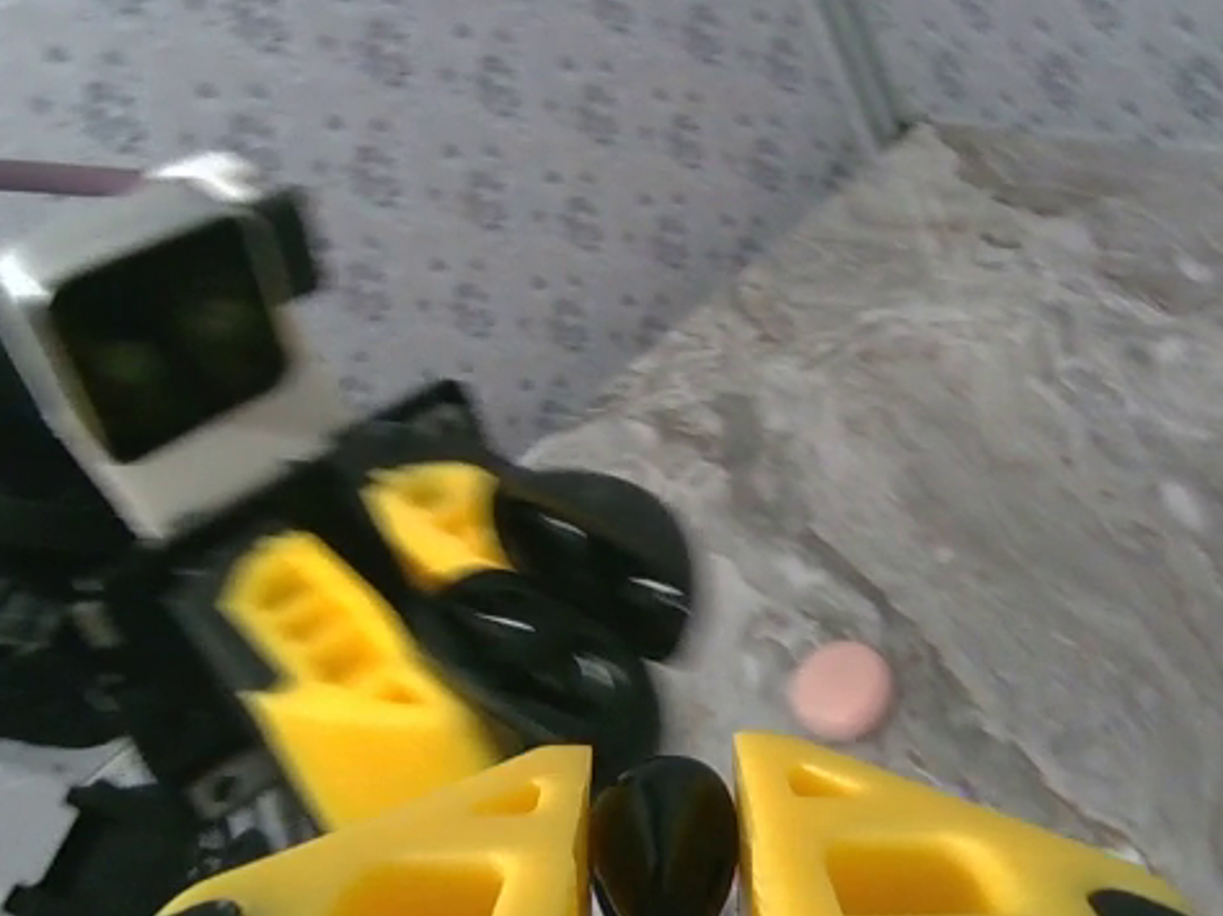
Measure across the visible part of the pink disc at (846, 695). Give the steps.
Actual size ~ 4.6 cm
Edge pixels: (808, 657), (876, 725)
Size in pixels = sqrt((876 - 808)**2 + (725 - 657)**2) = 96 px
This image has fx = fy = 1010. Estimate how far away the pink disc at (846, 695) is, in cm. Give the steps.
Distance = focal length * actual size / size in pixels = 1010 * 4.6 / 96 = 48.4 cm
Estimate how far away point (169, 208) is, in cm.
18.3
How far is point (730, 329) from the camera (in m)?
0.785
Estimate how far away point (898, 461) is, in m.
0.587
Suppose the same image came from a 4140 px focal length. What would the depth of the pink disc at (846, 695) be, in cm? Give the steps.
Distance = focal length * actual size / size in pixels = 4140 * 4.6 / 96 = 198.4 cm
